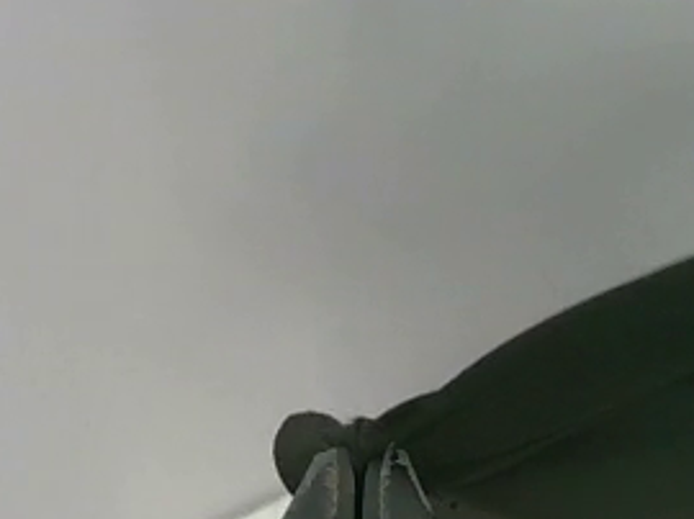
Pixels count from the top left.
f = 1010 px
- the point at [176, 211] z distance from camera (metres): 0.52
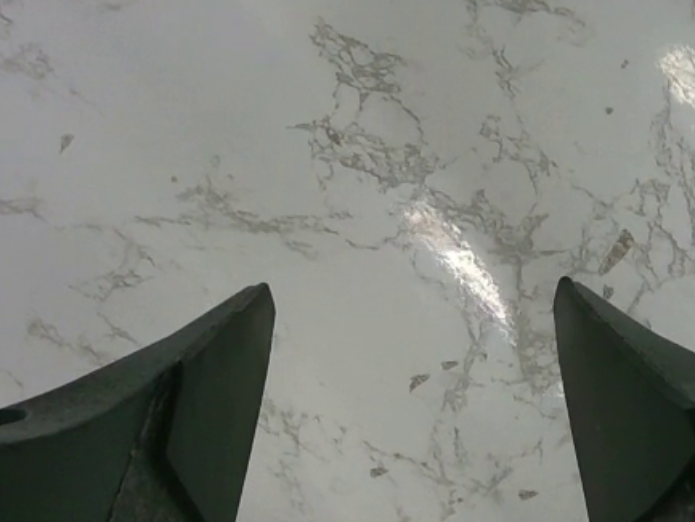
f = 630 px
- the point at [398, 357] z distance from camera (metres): 0.35
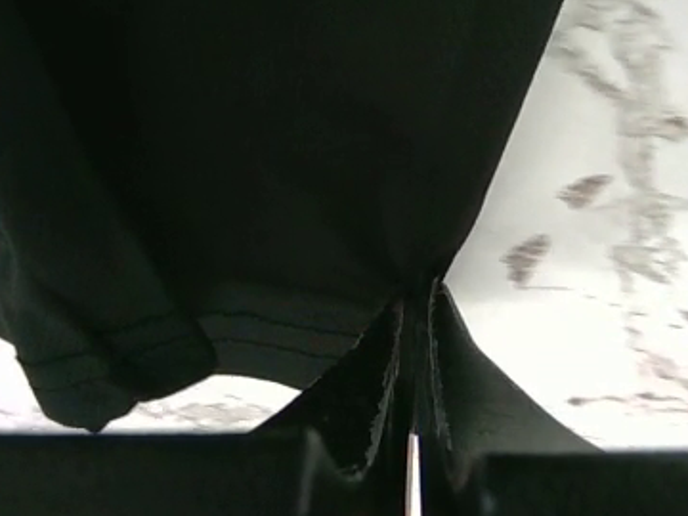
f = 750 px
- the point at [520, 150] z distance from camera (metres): 0.12
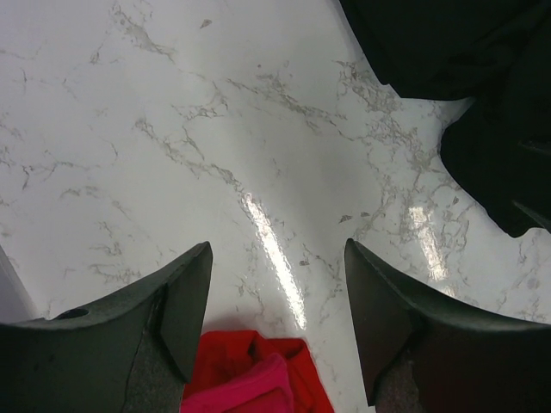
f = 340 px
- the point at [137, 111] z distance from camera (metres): 0.33
